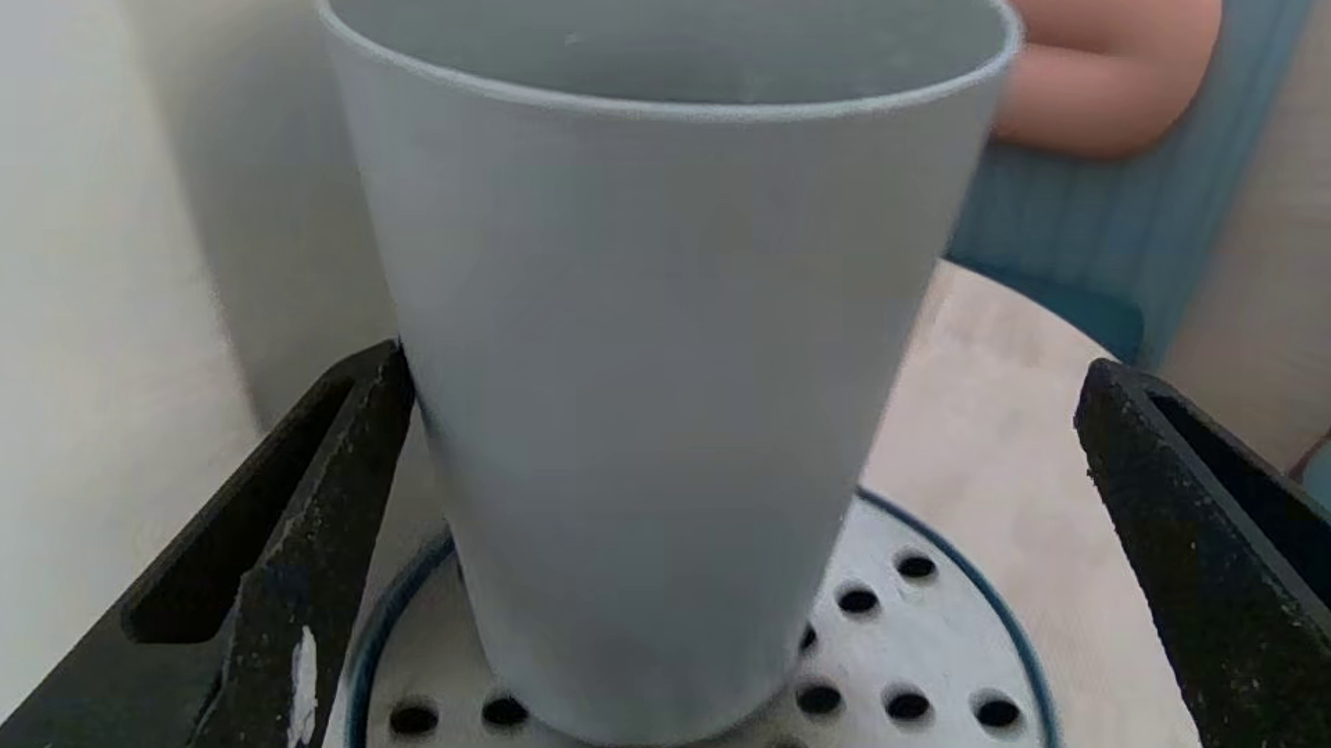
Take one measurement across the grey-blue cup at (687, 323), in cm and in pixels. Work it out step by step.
True size ≈ 7.0 cm
Endpoints: (369, 208), (887, 396)
Size in the image = √((887 - 369)² + (396 - 208)²) = 551 px
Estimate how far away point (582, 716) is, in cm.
16.1
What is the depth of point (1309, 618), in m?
0.083
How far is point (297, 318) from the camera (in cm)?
13.5
